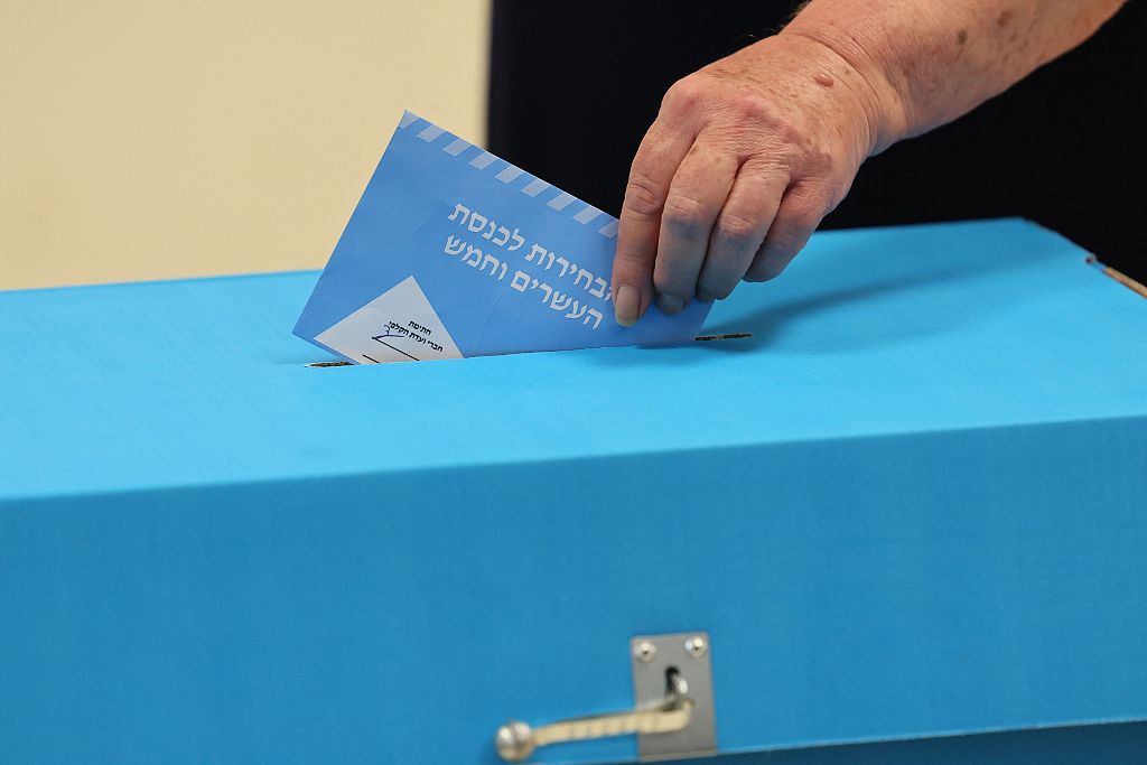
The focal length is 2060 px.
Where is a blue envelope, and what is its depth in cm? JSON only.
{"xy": [471, 263], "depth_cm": 79.5}
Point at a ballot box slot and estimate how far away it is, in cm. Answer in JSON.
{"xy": [699, 339], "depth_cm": 83.3}
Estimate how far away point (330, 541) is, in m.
0.693
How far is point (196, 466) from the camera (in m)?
0.695
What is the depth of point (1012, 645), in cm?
72.1
